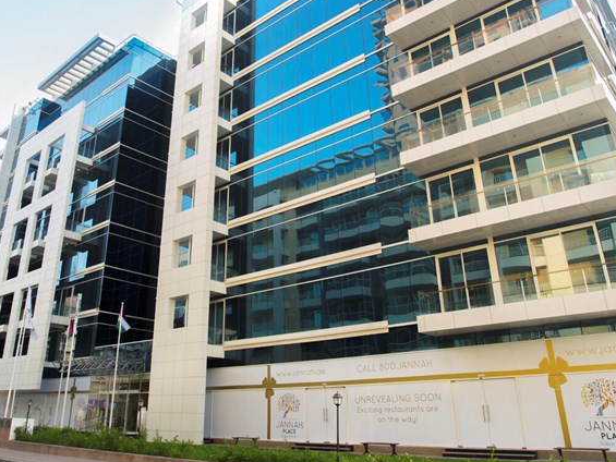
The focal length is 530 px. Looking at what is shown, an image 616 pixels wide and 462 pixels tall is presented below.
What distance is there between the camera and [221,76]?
35.7 meters

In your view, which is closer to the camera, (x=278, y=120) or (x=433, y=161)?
(x=433, y=161)

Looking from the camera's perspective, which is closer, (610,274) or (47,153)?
(610,274)

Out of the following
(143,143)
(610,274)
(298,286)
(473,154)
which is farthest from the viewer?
(143,143)

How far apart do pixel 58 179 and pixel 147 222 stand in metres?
9.92

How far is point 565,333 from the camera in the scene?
20760 millimetres

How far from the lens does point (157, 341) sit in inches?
1233

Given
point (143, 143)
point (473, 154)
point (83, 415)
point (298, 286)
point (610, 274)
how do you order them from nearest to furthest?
point (610, 274)
point (473, 154)
point (298, 286)
point (83, 415)
point (143, 143)

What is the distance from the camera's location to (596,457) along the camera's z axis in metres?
19.1

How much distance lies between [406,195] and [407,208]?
27.2 inches

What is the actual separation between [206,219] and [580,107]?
20261 mm

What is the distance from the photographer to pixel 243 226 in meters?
32.8

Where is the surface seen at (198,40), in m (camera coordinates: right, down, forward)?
(-8.09, -14.09, 37.46)

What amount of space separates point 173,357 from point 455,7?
938 inches

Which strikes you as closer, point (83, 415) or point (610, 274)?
point (610, 274)

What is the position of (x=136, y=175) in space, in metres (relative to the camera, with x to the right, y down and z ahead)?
(-13.88, -4.50, 41.47)

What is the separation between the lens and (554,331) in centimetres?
2098

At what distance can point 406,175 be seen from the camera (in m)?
26.6

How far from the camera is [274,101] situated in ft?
111

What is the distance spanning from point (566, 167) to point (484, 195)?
3159mm

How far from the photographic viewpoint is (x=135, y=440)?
2451 centimetres

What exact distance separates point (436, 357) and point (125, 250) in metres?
24.8

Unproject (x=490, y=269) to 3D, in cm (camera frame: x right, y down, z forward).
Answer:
(744, 150, 2306)
